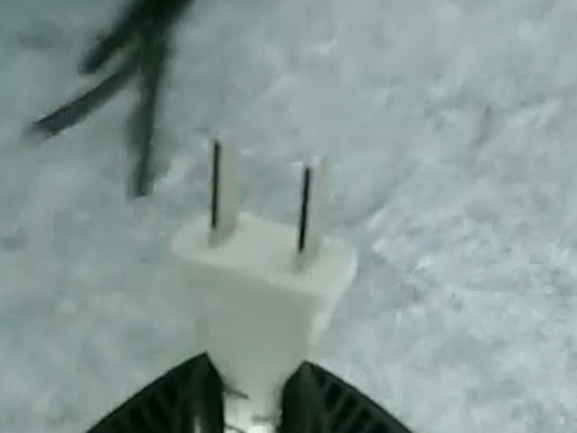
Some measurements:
Input: How far does pixel (163, 0) lie from the point of view of this shot?
[a] 42.9 centimetres [b] 23.9 centimetres
Output: [b]
Input: How far is pixel (4, 7) located from pixel (107, 344)?
[a] 10.6 centimetres [b] 3.3 centimetres [c] 5.9 centimetres [d] 19.0 centimetres
Output: [a]
Input: Pixel (163, 0) to pixel (126, 198), how far?
[a] 6.2 centimetres [b] 3.4 centimetres [c] 1.9 centimetres
Output: [a]
